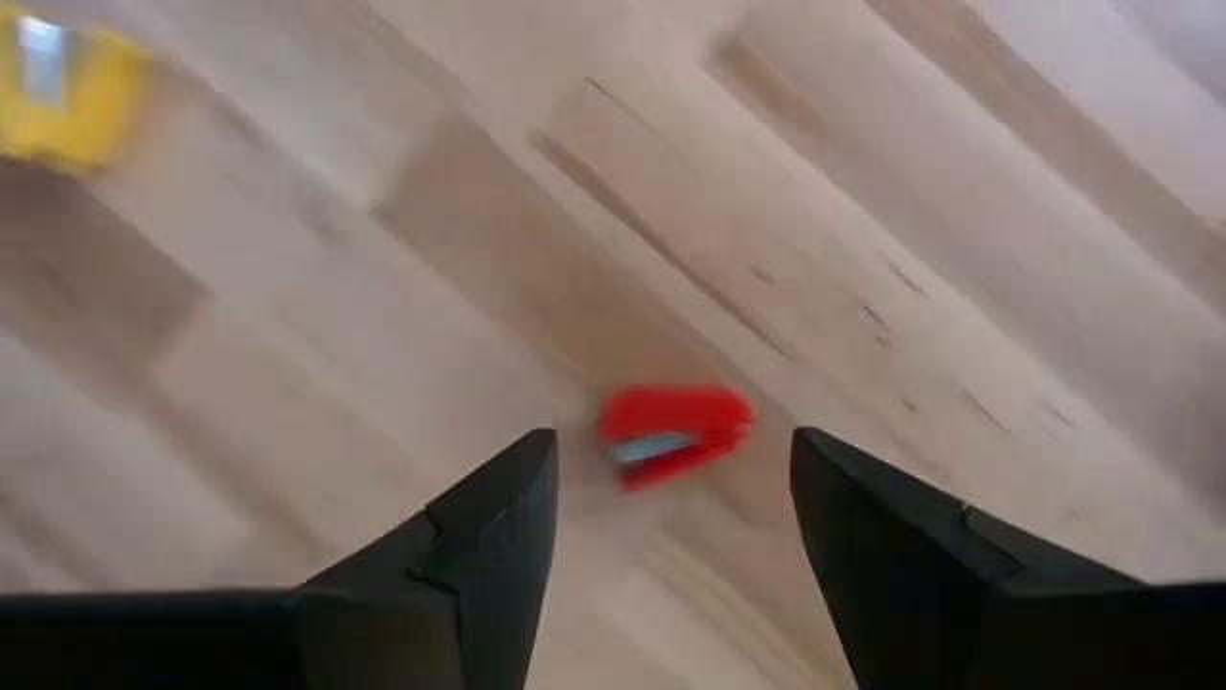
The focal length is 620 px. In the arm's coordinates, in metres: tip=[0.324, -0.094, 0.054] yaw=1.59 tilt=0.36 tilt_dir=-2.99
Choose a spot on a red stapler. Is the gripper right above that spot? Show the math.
Red stapler: at (673, 432)
Where the gripper would land: (676, 418)
Gap right in the image ≈ 0.000 m
Gap up in the image ≈ -0.003 m
Image right, in the arm's axes = (cos(yaw), sin(yaw)) = (cos(1.59), sin(1.59)) = (-0.019, 1.000)
Image up, in the arm's axes = (-sin(yaw), cos(yaw)) = (-1.000, -0.019)
Move = gap right × image right + gap up × image up = 0.000 × (-0.019, 1.000) + (-0.003) × (-1.000, -0.019) = (0.003, 0.000) m
New position = tip + move = (0.324, -0.094) + (0.003, 0.000) = (0.327, -0.094) m
Distance to move = √(0.003² + 0.000²) = 0.003 m
Lined up (within 0.02 m)? 0.003 < 0.02, so yes
